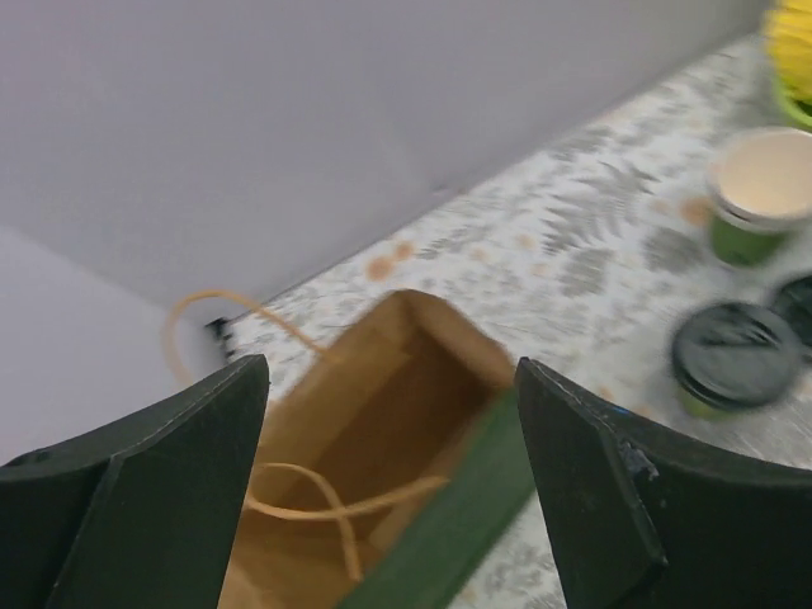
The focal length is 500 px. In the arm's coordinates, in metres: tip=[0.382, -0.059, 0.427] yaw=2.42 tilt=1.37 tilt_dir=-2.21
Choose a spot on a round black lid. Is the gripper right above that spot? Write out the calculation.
Round black lid: at (733, 352)
Spot straight below the gripper: (539, 506)
Gap right in the picture ≈ 0.169 m
Gap up in the picture ≈ 0.091 m
Picture right, in the arm's axes = (cos(yaw), sin(yaw)) = (cos(2.42), sin(2.42)) = (-0.751, 0.661)
Picture up, in the arm's axes = (-sin(yaw), cos(yaw)) = (-0.661, -0.751)
Move = gap right · picture right + gap up · picture up = 0.169 · (-0.751, 0.661) + 0.091 · (-0.661, -0.751) = (-0.187, 0.043) m
Goal = tip + move = (0.382, -0.059) + (-0.187, 0.043) = (0.195, -0.016) m
Distance to move = √((-0.187)² + 0.043²) = 0.192 m
Lined up (within 0.02 m)? 0.192 ≥ 0.02, so no
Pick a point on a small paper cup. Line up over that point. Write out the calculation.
Small paper cup: at (759, 178)
Spot straight below the gripper: (539, 506)
Gap right in the picture ≈ 0.226 m
Gap up in the picture ≈ 0.239 m
Picture right, in the arm's axes = (cos(yaw), sin(yaw)) = (cos(2.42), sin(2.42)) = (-0.751, 0.661)
Picture up, in the arm's axes = (-sin(yaw), cos(yaw)) = (-0.661, -0.751)
Move = gap right · picture right + gap up · picture up = 0.226 · (-0.751, 0.661) + 0.239 · (-0.661, -0.751) = (-0.328, -0.030) m
Goal = tip + move = (0.382, -0.059) + (-0.328, -0.030) = (0.054, -0.089) m
Distance to move = √((-0.328)² + (-0.030)²) = 0.329 m
Lined up already (within 0.02 m)? 0.329 ≥ 0.02, so no
